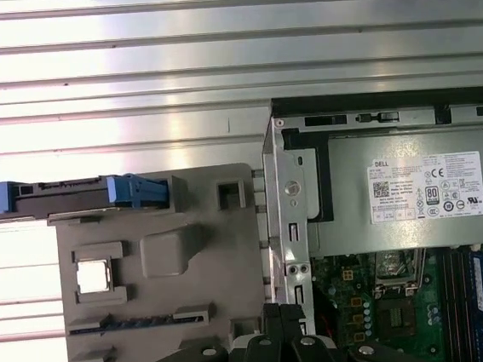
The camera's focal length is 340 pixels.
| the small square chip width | 1.3 inches |
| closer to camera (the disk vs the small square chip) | The disk |
